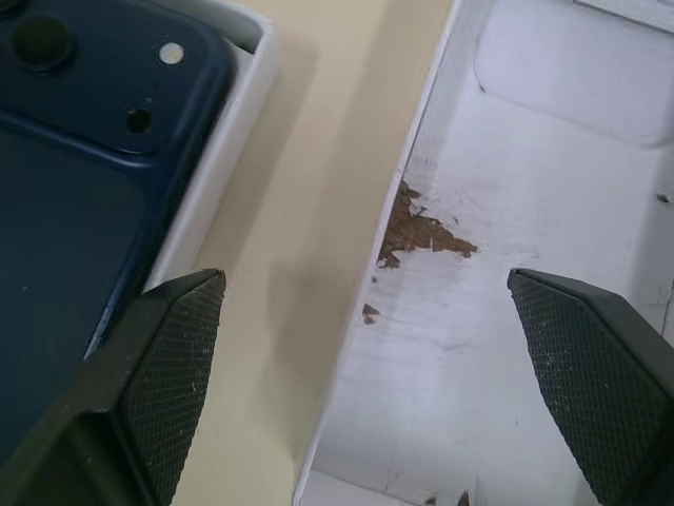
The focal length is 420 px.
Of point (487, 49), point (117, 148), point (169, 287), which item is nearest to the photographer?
point (169, 287)

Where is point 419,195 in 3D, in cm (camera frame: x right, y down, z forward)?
(3.0, -2.0, 14.3)

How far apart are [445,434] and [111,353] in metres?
0.109

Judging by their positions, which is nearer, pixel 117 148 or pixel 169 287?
pixel 169 287

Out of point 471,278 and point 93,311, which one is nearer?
point 93,311

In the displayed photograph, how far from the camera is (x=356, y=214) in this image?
0.136 m

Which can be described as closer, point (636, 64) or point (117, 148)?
point (117, 148)

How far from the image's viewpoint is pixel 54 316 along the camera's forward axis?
10.1 cm

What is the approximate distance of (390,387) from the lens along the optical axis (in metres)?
0.134

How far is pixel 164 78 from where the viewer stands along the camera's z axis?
111 millimetres

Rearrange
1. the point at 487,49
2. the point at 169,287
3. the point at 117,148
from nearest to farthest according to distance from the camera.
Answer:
the point at 169,287, the point at 117,148, the point at 487,49

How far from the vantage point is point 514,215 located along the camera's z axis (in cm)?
14.6

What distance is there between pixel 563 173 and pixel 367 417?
0.110 m

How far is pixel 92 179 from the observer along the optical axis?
10.7 cm

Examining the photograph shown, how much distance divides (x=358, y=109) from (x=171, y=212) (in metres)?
0.072

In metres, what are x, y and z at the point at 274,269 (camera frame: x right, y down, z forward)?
(-0.018, 0.005, 0.133)

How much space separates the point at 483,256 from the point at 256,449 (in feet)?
0.315

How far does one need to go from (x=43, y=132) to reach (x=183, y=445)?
89 mm

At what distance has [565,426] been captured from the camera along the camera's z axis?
0.262 ft

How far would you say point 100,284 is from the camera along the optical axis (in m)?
0.102

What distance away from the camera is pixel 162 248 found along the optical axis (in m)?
0.110

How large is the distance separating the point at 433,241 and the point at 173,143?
87 millimetres

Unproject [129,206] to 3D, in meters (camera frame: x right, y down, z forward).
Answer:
(-0.052, -0.012, 0.107)
